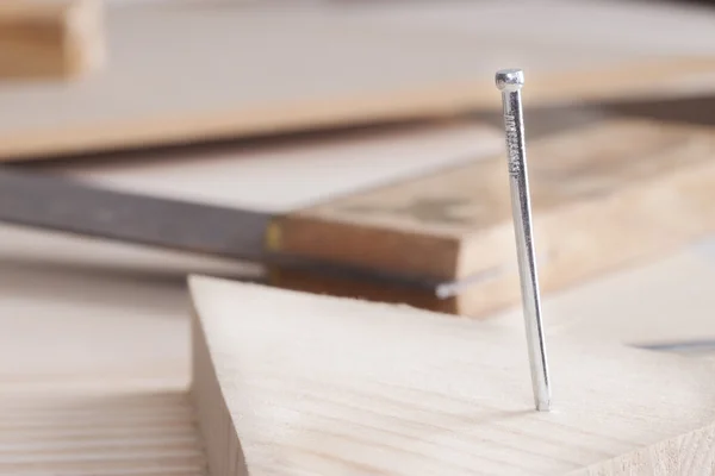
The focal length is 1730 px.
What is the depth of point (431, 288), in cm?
37.1
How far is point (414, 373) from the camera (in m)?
0.296
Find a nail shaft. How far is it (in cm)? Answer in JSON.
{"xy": [524, 231], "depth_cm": 28.4}
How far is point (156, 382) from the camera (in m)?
0.349
